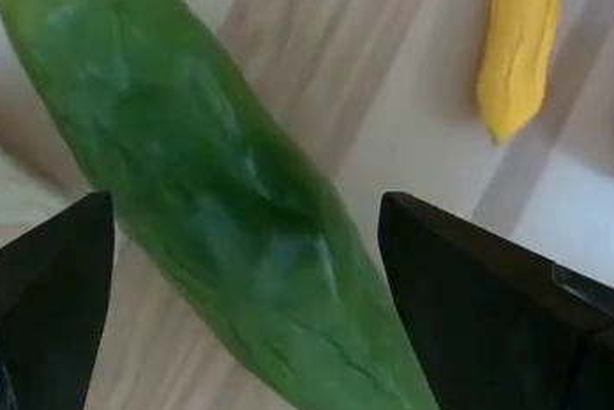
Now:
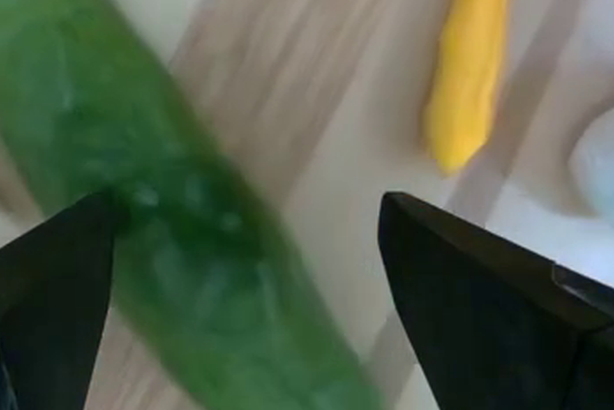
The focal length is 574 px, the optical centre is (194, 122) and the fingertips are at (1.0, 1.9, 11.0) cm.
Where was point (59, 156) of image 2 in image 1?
[118, 136]
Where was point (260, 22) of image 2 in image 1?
out of view
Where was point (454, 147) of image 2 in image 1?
[505, 116]
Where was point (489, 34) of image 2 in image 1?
[542, 2]
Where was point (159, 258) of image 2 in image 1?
[216, 236]
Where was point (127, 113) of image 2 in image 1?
[185, 92]
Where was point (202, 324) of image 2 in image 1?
[260, 298]
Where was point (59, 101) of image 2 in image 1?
[116, 82]
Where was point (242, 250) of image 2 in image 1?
[299, 224]
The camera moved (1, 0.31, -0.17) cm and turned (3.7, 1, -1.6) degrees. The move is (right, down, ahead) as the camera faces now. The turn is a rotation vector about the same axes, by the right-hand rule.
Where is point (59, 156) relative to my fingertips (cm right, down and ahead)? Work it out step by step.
Match in image 1: (118, 136)
Lens distortion: small
With the camera's turn undone = (118, 136) rotated by (-3.7, -1, 1.6) degrees = (107, 171)
Shift in x = 107 - 59 = 48 px
Pixels from centre = 107 - 194 = -87 px
Depth = (focal length * move right - pixels from centre * move ahead) / shift = (574 * 1 - (-87) * (-0.17)) / 48 = (574 - 14.79) / 48 = 559.21 / 48 = 11.7 cm
Right of the camera = (x - centre x) * depth / focal length = (59 - 194) * 11.7 / 574 = -2.8 cm
Down from the camera = (y - centre y) * depth / focal length = (156 - 122) * 11.7 / 574 = 0.7 cm
From the fingertips = (right, down, depth) - fingertips = (-2.8, 0.7, 11.7) - (1.0, 1.9, 11.0) = (-3.8, -1.2, 0.7) cm
Between the fingers? maybe
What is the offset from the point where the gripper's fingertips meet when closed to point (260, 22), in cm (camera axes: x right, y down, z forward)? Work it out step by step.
Match in image 1: out of view, so can't triangulate
Depth ≈ 15.1 cm
Right of the camera = (x - centre x) * depth / focal length = (260 - 194) * 15.1 / 574 = 1.7 cm
Down from the camera = (y - centre y) * depth / focal length = (22 - 122) * 15.1 / 574 = -2.6 cm
From the fingertips = (right, down, depth) - fingertips = (1.7, -2.6, 15.1) - (1.0, 1.9, 11.0) = (0.7, -4.5, 4.1) cm
Between the fingers? no
